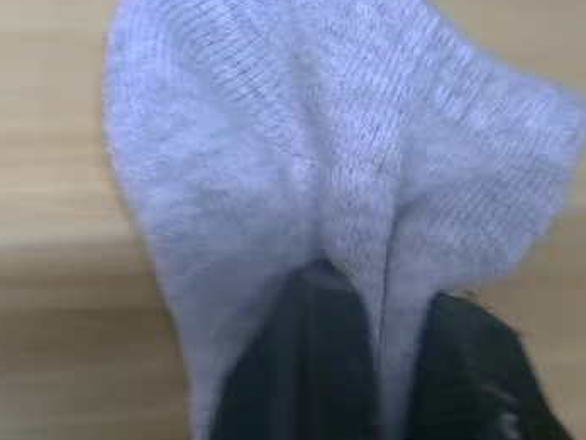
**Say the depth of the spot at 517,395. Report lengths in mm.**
Around 68 millimetres.

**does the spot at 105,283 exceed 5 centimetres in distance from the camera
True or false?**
true

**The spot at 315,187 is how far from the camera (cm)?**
That's 9.8 centimetres.

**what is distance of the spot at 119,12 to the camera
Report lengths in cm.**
Approximately 10.8 centimetres.

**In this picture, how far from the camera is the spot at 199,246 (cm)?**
9.8 centimetres or so.

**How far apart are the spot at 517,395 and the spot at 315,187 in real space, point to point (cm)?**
I'd say 4.3 centimetres.

